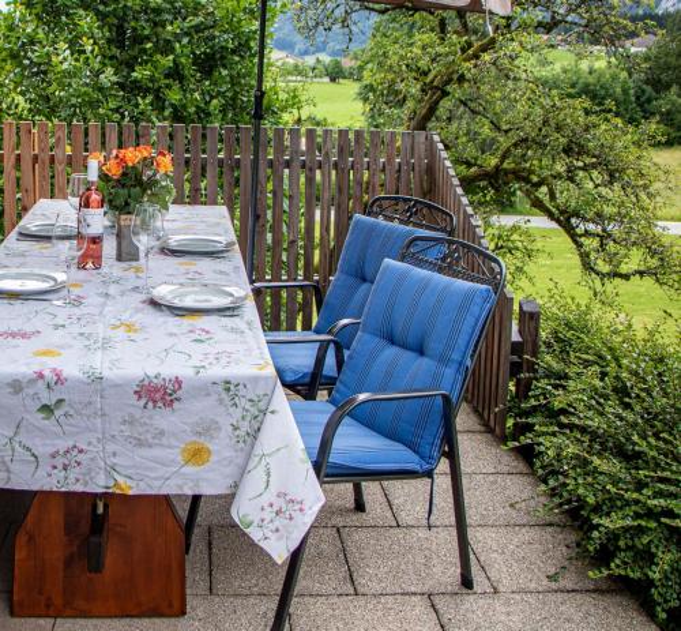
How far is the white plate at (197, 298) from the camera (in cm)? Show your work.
Endpoints: (149, 296), (246, 299)
Actual span ≈ 30.3 cm
Span in the image = sqrt((246 - 149)^2 + (299 - 296)^2) = 97 px
Focal length ≈ 1100 px
Distance = focal length * actual span / span in the image = 1100 * 30.3 / 97 = 343.6 cm
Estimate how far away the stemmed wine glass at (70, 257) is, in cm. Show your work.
Endpoints: (65, 212), (68, 305)
Actual span ≈ 35.4 cm
Span in the image = sqrt((68 - 65)^2 + (305 - 212)^2) = 93 px
Distance = focal length * actual span / span in the image = 1100 * 35.4 / 93 = 418.7 cm
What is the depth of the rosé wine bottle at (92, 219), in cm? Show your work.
Endpoints: (91, 156), (90, 269)
Actual span ≈ 38.7 cm
Span in the image = sqrt((91 - 90)^2 + (269 - 156)^2) = 113 px
Distance = focal length * actual span / span in the image = 1100 * 38.7 / 113 = 376.7 cm
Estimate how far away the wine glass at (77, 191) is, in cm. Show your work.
Endpoints: (81, 173), (75, 210)
Actual span ≈ 14.8 cm
Span in the image = sqrt((81 - 75)^2 + (210 - 173)^2) = 37 px
Distance = focal length * actual span / span in the image = 1100 * 14.8 / 37 = 440.0 cm
